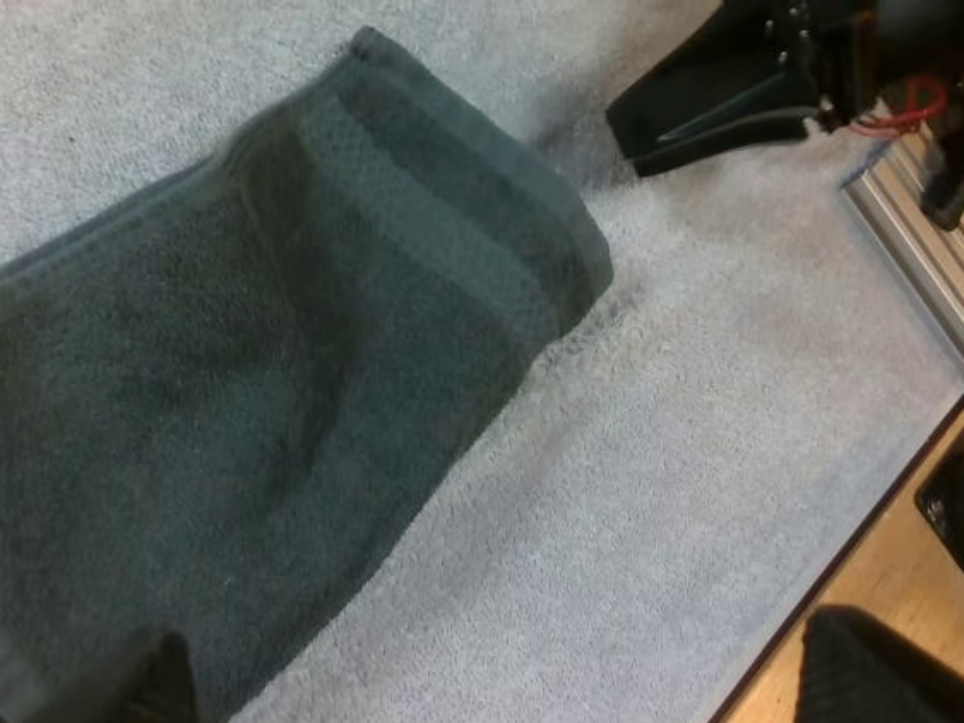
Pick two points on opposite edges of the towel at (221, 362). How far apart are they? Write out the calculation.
True size ≈ 14.8 cm
Edges: (121, 204), (361, 583)
Apparent size = √((361 − 121)² + (583 − 204)²) = 449 px
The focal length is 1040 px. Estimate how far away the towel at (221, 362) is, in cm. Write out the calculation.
Depth = focal length × true size / apparent size = 1040 × 14.8 / 449 = 34.3 cm
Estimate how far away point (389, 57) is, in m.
0.409
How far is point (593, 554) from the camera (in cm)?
39.3
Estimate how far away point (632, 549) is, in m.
0.402
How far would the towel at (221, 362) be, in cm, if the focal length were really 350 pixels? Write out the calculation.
Depth = focal length × true size / apparent size = 350 × 14.8 / 449 = 11.5 cm
